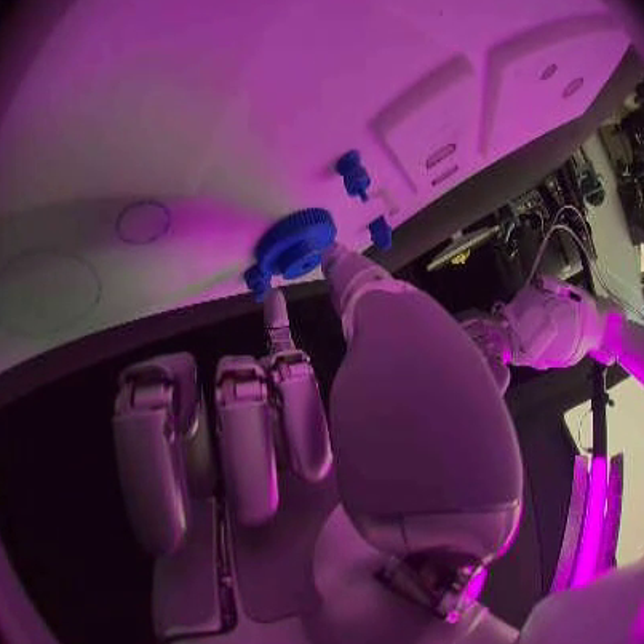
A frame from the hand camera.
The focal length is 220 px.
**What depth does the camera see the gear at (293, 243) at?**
13.7cm

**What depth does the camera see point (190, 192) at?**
7.3cm

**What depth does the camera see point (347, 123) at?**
7.9cm

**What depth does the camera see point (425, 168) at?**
12.5cm

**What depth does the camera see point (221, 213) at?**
9.4cm

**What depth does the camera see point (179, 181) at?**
6.5cm

